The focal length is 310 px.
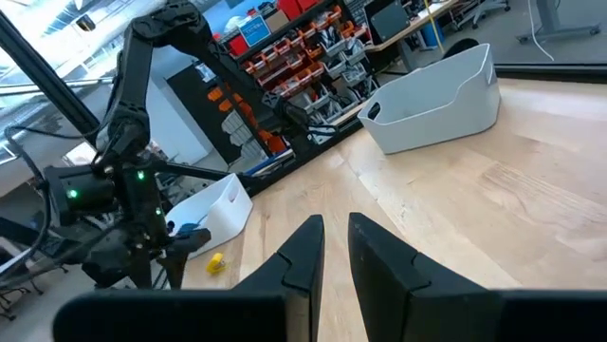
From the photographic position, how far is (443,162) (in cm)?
41.6

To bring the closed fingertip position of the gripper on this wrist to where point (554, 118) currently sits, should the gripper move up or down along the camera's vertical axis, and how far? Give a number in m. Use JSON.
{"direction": "up", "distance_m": 0.084}

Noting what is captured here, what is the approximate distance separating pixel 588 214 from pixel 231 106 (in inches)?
109.42

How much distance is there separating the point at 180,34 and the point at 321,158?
1.206 ft

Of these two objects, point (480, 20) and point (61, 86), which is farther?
point (480, 20)

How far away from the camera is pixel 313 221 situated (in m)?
0.097

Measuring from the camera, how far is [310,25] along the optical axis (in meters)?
2.136

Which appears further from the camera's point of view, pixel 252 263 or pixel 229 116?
pixel 229 116

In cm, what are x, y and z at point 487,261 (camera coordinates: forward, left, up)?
(26.0, -15.5, -7.5)

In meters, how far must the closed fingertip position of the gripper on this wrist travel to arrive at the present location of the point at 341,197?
0.389

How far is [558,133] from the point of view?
1.112 feet

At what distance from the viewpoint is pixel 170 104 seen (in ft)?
14.028

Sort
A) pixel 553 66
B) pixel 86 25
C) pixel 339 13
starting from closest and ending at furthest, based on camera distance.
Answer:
pixel 553 66
pixel 339 13
pixel 86 25

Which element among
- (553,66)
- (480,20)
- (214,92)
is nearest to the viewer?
(553,66)

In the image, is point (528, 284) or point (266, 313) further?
point (528, 284)

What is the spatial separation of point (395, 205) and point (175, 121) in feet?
14.706

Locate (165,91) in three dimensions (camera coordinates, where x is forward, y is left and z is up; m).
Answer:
(4.237, 1.931, 1.130)

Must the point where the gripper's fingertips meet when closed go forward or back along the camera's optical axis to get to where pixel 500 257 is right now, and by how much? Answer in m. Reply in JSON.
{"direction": "forward", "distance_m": 0.147}

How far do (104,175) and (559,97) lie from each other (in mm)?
610

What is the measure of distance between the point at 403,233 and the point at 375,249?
0.289 meters

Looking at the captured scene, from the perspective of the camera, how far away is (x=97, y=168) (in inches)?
16.25

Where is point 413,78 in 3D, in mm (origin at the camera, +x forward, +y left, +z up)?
(546, -194, 169)

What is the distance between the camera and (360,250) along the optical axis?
0.087 metres

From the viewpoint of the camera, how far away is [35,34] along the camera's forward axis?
320.7 cm

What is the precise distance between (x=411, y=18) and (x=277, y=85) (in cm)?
105.5

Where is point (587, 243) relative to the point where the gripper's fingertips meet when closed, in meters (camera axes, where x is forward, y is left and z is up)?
(0.118, -0.200, -0.034)

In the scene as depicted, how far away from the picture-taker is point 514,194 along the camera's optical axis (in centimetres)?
30.3
